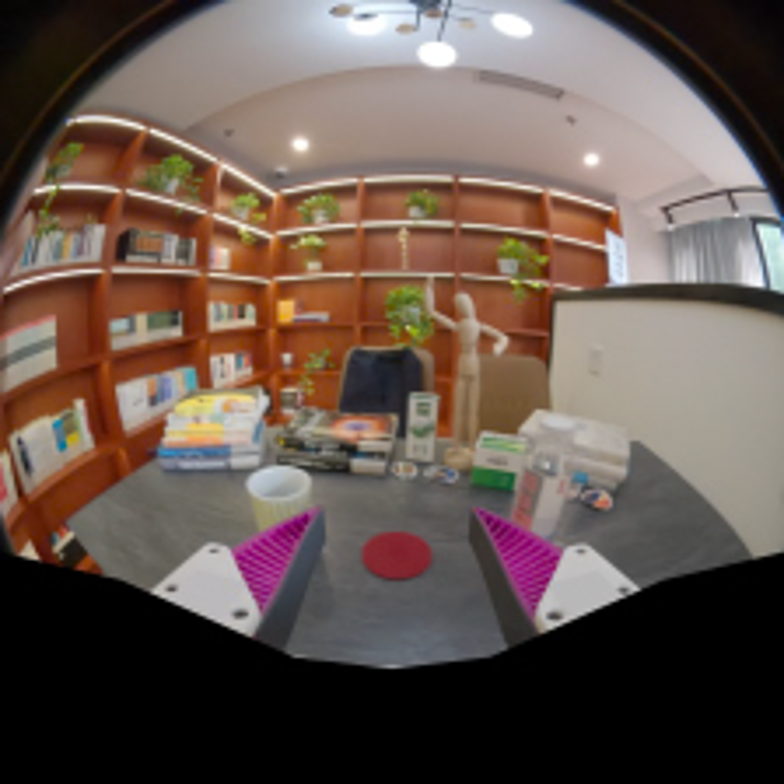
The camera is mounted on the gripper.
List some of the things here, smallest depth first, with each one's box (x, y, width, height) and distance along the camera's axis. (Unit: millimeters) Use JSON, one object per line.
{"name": "red round coaster", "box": [360, 532, 70, 49], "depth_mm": 344}
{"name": "white cup", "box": [245, 466, 67, 66], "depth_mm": 370}
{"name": "green and white box", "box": [472, 430, 60, 60], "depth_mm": 484}
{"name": "wooden mannequin figure", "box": [424, 276, 84, 193], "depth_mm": 564}
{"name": "green and white box", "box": [406, 392, 32, 70], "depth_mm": 580}
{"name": "chair", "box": [480, 354, 73, 80], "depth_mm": 1160}
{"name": "chair", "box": [340, 346, 94, 92], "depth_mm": 1193}
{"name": "green potted plant", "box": [231, 192, 28, 28], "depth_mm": 1880}
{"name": "green potted plant", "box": [497, 238, 53, 63], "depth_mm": 2111}
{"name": "green potted plant", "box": [406, 189, 32, 31], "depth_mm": 2169}
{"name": "green potted plant", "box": [298, 192, 42, 32], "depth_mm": 2222}
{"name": "green potted plant", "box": [290, 234, 36, 39], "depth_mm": 2330}
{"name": "green potted plant", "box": [385, 287, 49, 59], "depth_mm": 2359}
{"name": "wooden bookshelf", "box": [0, 116, 620, 448], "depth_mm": 2470}
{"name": "green potted plant", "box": [298, 346, 38, 50], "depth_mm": 2651}

